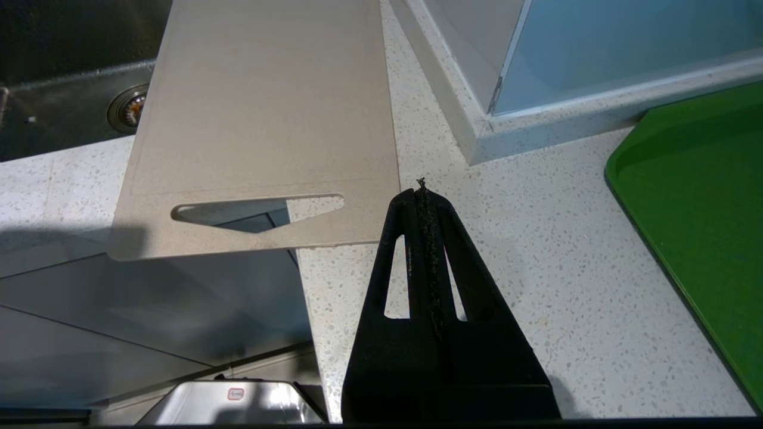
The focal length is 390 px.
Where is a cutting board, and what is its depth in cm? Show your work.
Location: (261, 108)
Opposite edges: (137, 131), (391, 113)
Size in the image = √((391 - 137)² + (131 - 113)²) = 255 px
Physical size ≈ 25.1 cm
Distance from the camera = focal length × physical size / size in the image = 390 × 25.1 / 255 = 38.4 cm
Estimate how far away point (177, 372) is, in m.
0.934
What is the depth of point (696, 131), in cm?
36.1
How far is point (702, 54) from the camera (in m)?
0.332
